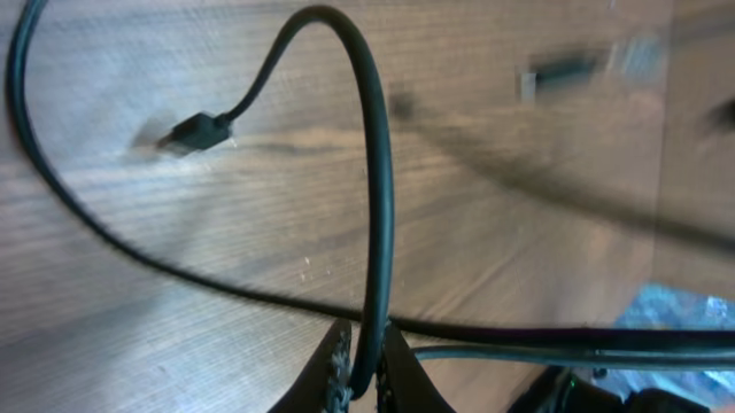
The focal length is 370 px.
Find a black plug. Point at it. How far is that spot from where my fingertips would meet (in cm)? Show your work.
Where the fingertips would meet: at (365, 339), depth ≈ 9.5 cm
Black plug: at (202, 131), depth ≈ 17.4 cm
Ahead = object depth − fingertip depth = 17.4 − 9.5 = 7.9 cm
Right of the fingertips ≈ -7.7 cm
Down from the fingertips ≈ -6.9 cm
Total distance = √(ahead² + right² + down²) = √(7.9² + (-7.7)² + (-6.9)²) = 13.0 cm
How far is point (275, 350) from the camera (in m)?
0.238
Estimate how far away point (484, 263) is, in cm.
38.7
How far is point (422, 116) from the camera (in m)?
0.300
